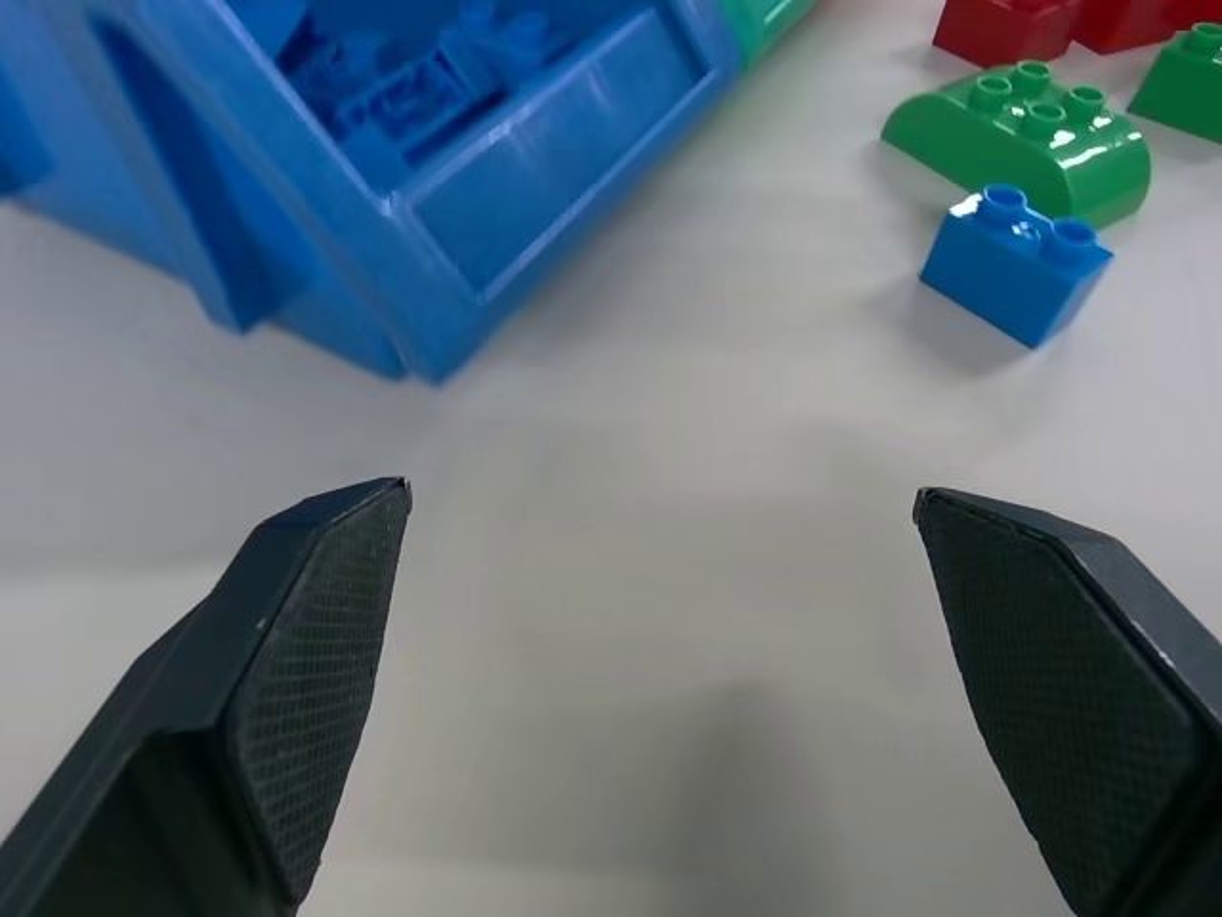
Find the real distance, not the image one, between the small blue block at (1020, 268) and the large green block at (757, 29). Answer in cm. I'd say 8.5 cm.
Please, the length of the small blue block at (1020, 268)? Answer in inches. That's around 1.3 in.
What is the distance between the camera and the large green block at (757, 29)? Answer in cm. About 18.0 cm.
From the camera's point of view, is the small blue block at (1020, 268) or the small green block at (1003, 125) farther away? That's the small green block.
